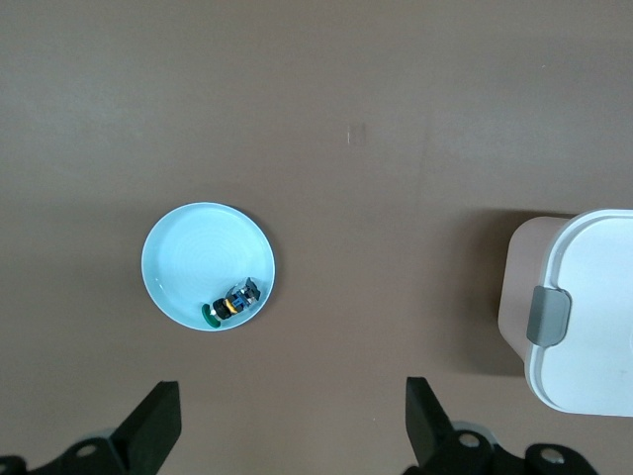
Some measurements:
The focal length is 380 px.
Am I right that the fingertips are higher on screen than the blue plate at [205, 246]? No.
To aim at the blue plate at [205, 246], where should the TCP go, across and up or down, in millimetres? 153 mm to the left and 22 mm up.
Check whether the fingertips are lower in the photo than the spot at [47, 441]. No.
